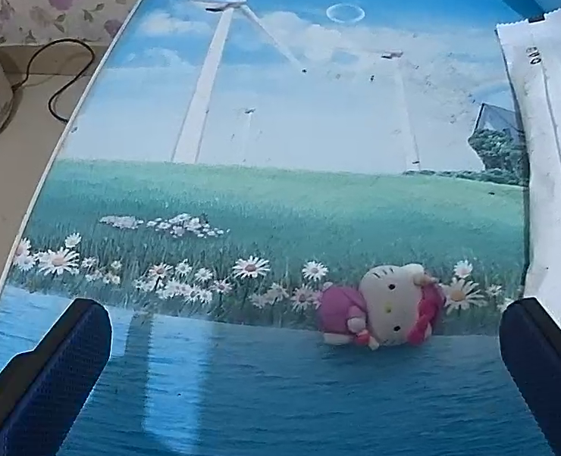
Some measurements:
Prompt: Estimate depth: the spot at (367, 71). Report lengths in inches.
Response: It's about 8.1 inches away.

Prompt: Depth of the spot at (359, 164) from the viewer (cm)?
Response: The camera is 17.5 centimeters from the spot at (359, 164).

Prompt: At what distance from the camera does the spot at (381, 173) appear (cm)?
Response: Its depth is about 17.2 centimeters.

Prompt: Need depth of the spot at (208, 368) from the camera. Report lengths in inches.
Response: Maybe 5.3 inches.

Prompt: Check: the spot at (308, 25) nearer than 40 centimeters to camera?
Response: yep

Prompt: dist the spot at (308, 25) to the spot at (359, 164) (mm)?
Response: That's roughly 99 millimeters.

